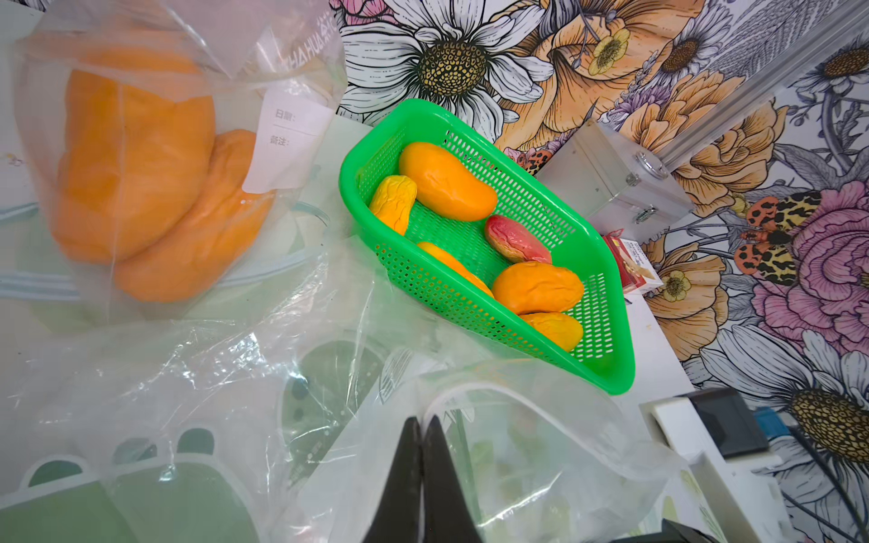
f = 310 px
[request] Would turning the camera to the left make the green basket at (x=599, y=360) drift toward the edge of the frame?
[reply] yes
[request] Standing equally far from each, which of the green basket at (x=599, y=360) or the mango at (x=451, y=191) would call for the longer focal length to fill the shot?
[reply] the mango
